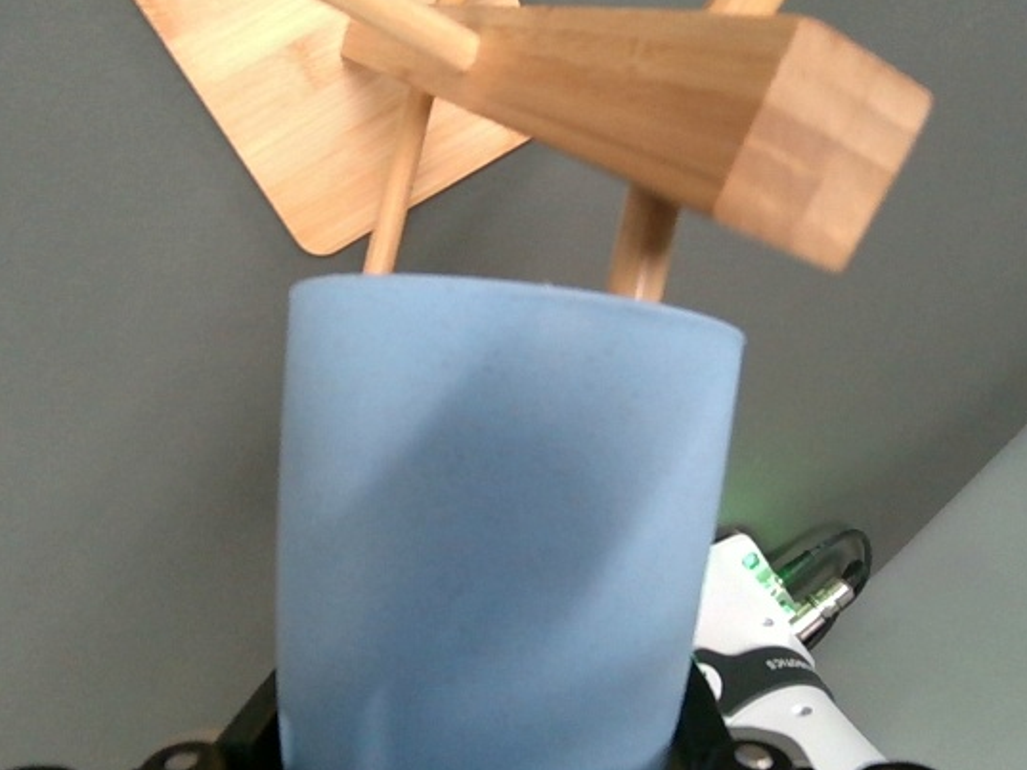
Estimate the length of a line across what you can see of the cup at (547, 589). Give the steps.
Physical span ≈ 6.0 cm
Opposite edges: (279, 573), (697, 598)
Apparent span = √((697 − 279)² + (598 − 573)²) = 419 px
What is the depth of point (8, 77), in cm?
32.8
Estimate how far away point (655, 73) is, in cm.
10.8
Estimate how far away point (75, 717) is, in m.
0.495
